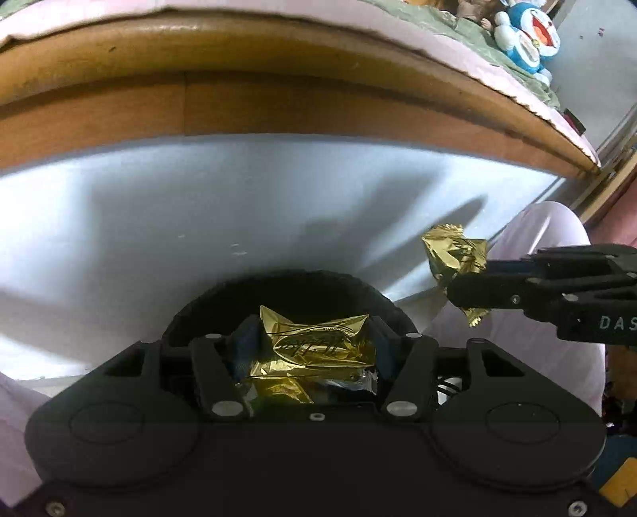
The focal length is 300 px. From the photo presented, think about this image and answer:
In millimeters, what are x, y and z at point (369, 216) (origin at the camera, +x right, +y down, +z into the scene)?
(61, -39, 332)

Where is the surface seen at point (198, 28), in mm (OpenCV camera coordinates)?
(-41, -80, 80)

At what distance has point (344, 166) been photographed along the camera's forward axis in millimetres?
239

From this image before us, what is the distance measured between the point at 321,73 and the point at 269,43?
0.032 meters

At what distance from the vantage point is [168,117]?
119 millimetres

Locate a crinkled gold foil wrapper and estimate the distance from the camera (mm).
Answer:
[318,346], 139 mm

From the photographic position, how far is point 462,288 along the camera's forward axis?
5.45 inches

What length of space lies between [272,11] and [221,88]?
44 millimetres

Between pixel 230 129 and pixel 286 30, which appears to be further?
pixel 230 129

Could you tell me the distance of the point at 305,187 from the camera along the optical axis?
0.244 meters

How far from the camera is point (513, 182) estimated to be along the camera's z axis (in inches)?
16.75

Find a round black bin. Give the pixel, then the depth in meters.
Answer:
(287, 286), 0.338 meters

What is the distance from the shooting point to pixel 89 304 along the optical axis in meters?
0.252

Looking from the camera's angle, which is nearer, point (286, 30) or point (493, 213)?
point (286, 30)

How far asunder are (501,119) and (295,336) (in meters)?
0.229

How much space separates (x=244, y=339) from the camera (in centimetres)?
10.9

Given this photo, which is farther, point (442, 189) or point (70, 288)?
point (442, 189)

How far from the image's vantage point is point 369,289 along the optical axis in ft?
1.178

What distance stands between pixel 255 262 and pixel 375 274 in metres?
0.266
